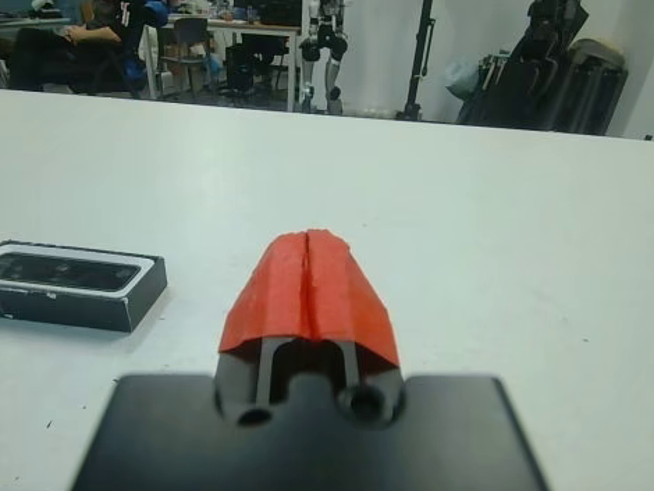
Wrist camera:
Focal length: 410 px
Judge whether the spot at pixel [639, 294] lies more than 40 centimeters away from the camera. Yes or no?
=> no
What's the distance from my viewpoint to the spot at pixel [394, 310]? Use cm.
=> 25.1 centimeters
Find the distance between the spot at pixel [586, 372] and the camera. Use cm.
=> 21.9 centimeters
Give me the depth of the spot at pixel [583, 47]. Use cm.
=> 192.4 centimeters
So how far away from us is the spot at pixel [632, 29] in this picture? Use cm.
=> 177.0 centimeters
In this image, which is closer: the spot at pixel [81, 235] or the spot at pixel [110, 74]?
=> the spot at pixel [81, 235]
